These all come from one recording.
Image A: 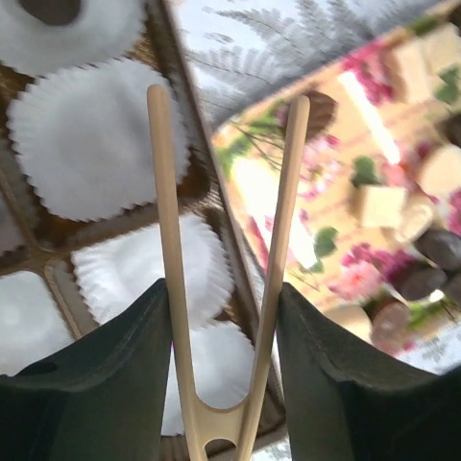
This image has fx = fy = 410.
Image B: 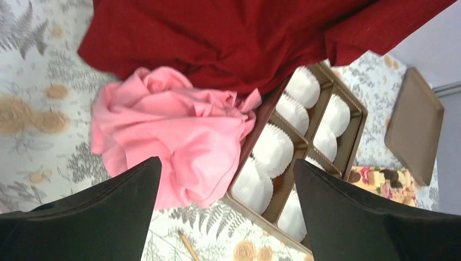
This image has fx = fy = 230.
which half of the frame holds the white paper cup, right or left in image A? Left.
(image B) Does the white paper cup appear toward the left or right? Right.
